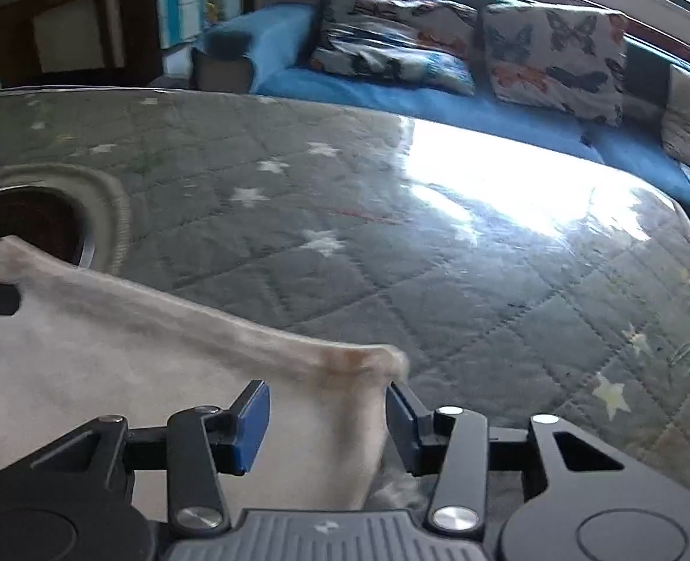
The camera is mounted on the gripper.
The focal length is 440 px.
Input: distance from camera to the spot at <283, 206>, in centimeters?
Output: Approximately 29.8 centimeters.
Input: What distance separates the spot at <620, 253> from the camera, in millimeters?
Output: Approximately 292 millimeters.
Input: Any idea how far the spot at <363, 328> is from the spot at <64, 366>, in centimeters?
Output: Approximately 15.9 centimeters.
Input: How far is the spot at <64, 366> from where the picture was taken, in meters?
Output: Approximately 0.186 meters.
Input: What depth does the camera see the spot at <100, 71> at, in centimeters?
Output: Approximately 211.0 centimeters.
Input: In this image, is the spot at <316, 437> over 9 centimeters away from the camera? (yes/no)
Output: Yes.
